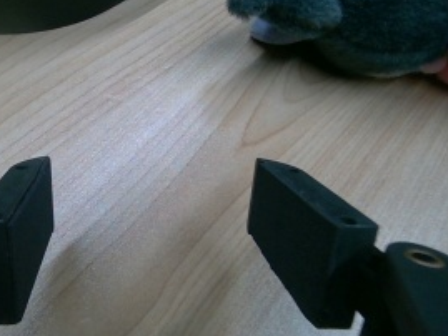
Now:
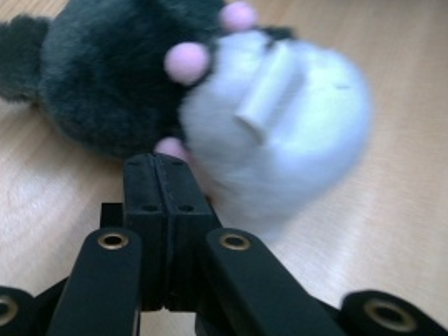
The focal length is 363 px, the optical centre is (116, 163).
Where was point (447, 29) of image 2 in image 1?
out of view
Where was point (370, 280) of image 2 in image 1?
out of view
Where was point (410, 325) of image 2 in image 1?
on the gripper
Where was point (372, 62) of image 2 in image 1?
out of view
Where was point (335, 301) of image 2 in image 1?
out of view
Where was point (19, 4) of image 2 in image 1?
out of view
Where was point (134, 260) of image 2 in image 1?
on the gripper
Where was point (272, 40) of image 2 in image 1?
out of view
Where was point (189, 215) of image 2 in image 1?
on the gripper
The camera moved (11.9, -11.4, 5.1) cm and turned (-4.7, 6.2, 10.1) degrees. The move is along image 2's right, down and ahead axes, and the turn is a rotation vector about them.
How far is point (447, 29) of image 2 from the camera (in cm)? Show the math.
Match in image 1: out of view, so can't triangulate
Depth by eye: about 16.6 cm
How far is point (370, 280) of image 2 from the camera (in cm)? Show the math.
Match in image 1: out of view, so can't triangulate
Depth by eye: about 11.5 cm
